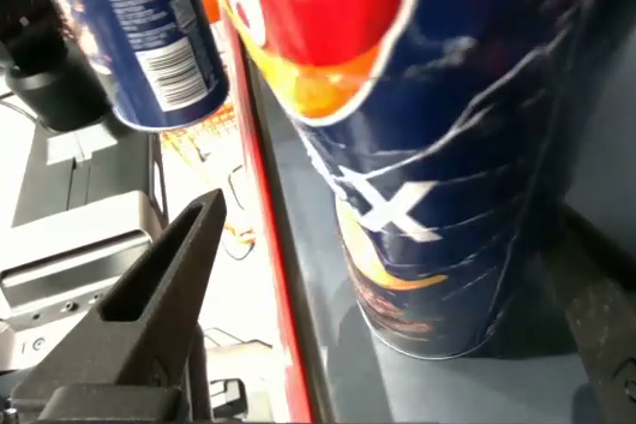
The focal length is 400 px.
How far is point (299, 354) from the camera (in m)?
0.178
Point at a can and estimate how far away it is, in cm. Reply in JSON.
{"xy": [145, 40], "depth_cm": 18.6}
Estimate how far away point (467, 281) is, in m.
0.102
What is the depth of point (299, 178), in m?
0.241
